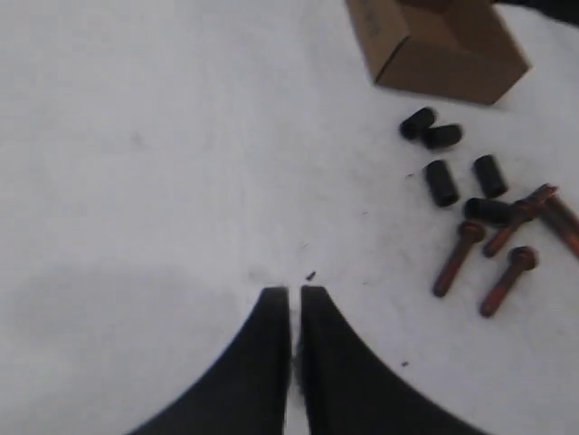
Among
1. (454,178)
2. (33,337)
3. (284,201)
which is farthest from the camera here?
(454,178)

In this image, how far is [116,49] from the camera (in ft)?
1.015

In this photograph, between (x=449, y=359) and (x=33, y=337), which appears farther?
(x=449, y=359)

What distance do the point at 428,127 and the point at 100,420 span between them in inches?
12.53

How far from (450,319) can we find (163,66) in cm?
26.0

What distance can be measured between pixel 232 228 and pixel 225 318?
5.5 cm

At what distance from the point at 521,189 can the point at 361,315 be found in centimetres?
22.7

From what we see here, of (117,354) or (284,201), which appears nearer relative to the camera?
(117,354)

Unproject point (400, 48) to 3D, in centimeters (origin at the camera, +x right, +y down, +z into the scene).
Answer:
(9.2, -12.5, 37.5)

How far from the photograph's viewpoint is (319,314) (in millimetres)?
99

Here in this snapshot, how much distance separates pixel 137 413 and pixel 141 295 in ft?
0.175

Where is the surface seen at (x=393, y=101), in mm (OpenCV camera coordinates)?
(94, -88, 404)

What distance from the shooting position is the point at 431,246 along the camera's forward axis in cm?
32.1

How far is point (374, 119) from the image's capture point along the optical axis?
0.378 metres

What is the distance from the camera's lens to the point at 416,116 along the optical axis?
37.9cm

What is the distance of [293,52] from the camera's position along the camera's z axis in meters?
0.387

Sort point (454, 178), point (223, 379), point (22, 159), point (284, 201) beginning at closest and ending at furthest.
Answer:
1. point (223, 379)
2. point (22, 159)
3. point (284, 201)
4. point (454, 178)

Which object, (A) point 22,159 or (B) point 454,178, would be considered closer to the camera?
(A) point 22,159

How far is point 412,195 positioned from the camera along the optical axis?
13.52 inches

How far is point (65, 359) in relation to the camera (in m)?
0.196

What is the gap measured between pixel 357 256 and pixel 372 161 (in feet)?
0.293

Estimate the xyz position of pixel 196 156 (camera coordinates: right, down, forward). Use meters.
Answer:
(-0.060, -0.027, 0.285)

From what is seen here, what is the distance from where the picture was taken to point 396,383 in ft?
0.244
